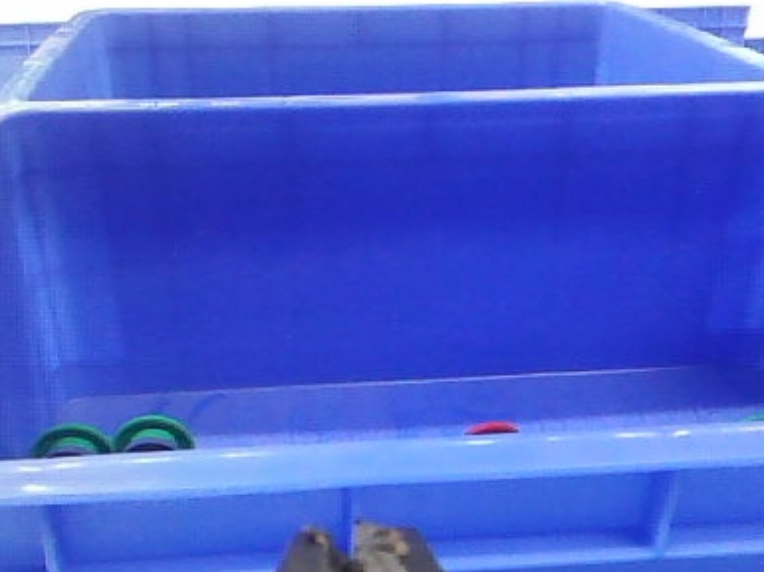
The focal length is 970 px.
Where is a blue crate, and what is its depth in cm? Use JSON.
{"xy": [112, 54], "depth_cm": 77.0}
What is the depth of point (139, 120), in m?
0.469
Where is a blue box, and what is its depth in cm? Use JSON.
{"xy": [711, 288], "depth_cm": 54.3}
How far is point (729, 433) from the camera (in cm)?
21.5
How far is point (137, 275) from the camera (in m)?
0.507
